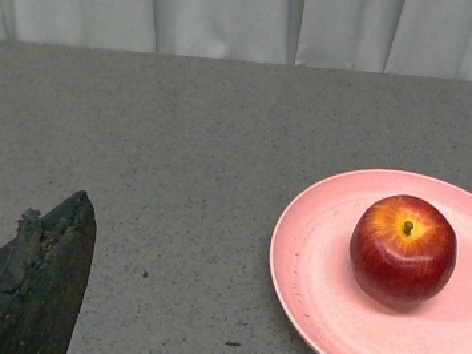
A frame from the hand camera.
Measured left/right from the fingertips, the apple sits 0.091 m right.
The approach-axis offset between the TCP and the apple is 0.201 m.
